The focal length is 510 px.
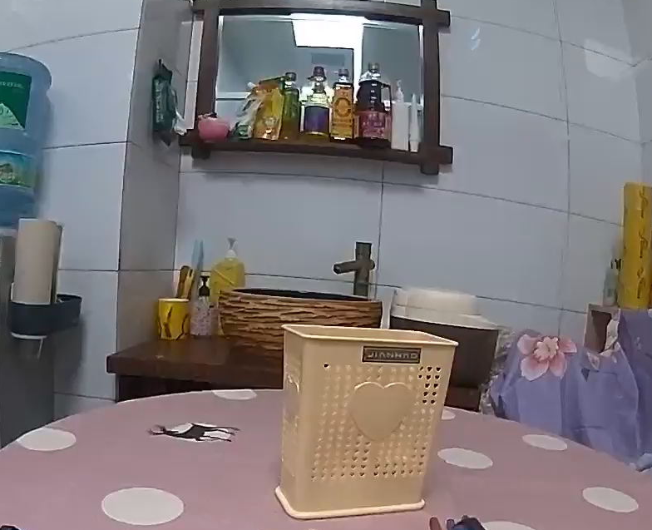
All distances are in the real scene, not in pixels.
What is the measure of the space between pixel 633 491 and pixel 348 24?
1.448 metres

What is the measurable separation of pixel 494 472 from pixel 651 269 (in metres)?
1.065

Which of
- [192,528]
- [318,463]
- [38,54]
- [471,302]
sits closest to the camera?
[192,528]

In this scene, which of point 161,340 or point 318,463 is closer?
point 318,463

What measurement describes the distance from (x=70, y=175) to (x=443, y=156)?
993 mm

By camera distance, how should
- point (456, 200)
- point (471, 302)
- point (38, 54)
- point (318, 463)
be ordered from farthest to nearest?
1. point (456, 200)
2. point (38, 54)
3. point (471, 302)
4. point (318, 463)

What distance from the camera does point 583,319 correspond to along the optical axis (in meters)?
1.476

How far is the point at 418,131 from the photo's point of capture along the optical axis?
1439 mm

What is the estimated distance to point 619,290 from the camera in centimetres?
130.7

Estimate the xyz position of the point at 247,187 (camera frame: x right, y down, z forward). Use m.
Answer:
(-0.223, -0.231, 1.483)

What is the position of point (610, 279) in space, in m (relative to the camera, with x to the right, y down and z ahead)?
(0.898, -0.005, 1.437)

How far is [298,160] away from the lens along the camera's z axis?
4.869ft

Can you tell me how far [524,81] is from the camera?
4.878 ft

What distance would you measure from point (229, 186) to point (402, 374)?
3.839 ft

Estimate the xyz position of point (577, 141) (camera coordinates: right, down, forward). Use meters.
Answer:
(0.816, -0.432, 1.485)

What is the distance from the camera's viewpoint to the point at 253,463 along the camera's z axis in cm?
49.5

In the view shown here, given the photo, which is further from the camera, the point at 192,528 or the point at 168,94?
the point at 168,94

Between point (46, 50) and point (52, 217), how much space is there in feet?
1.490

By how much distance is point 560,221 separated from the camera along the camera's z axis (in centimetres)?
148.1

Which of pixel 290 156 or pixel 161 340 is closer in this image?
pixel 161 340

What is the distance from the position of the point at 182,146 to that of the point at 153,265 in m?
0.408

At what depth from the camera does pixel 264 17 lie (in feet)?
4.901

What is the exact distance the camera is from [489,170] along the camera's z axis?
1.484m
